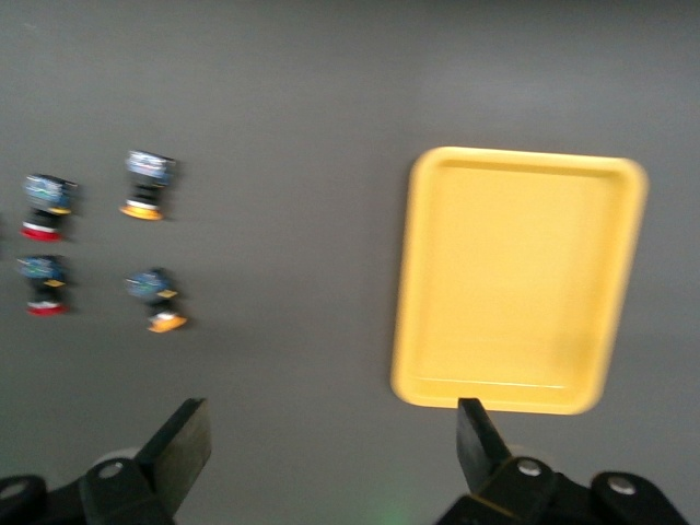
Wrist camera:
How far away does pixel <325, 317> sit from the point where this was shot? Depth: 56.2 centimetres.
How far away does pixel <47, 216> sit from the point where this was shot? Depth: 51.3 centimetres.
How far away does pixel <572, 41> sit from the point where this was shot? Depth: 47.0 centimetres.
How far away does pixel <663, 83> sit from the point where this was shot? Depth: 47.9 centimetres.
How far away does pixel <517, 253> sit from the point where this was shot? Depth: 53.1 centimetres.
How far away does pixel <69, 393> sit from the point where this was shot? Depth: 60.0 centimetres.
